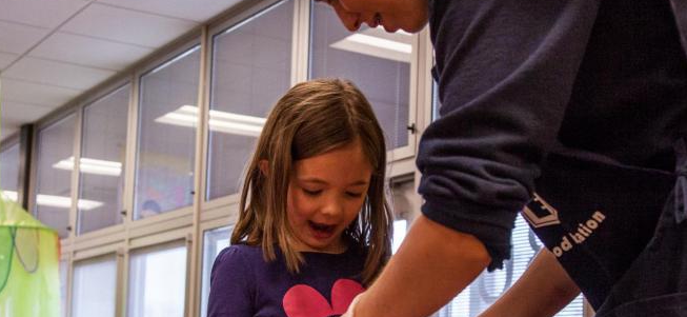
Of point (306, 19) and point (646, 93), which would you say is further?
point (306, 19)

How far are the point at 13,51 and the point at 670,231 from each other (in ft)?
19.0

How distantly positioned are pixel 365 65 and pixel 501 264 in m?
3.54

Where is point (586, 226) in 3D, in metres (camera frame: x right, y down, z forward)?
(0.21, 0.06, 0.96)

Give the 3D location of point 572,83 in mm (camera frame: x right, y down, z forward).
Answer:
(184, -60, 918)

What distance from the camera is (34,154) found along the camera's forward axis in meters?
8.25

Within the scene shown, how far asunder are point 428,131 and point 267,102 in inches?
173

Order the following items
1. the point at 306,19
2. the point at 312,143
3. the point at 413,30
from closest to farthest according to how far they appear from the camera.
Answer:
the point at 413,30 < the point at 312,143 < the point at 306,19

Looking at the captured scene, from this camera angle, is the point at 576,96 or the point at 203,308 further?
the point at 203,308

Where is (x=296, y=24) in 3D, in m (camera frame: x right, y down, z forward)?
(-0.21, -0.58, 5.00)

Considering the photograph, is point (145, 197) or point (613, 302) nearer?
point (613, 302)

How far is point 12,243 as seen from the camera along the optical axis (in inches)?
199

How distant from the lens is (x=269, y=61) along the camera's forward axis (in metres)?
5.29

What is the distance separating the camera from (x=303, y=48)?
492 cm

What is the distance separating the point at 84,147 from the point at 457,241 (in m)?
6.68

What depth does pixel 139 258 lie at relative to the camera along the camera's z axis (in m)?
6.40

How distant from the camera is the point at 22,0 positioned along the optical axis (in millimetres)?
5402

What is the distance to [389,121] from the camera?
13.9 feet

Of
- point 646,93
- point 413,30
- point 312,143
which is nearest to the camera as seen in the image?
point 646,93

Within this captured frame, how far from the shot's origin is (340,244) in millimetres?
1703

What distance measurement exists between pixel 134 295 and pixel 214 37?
5.21 feet

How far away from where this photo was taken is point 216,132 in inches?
224

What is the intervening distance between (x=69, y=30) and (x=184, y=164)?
2.95ft
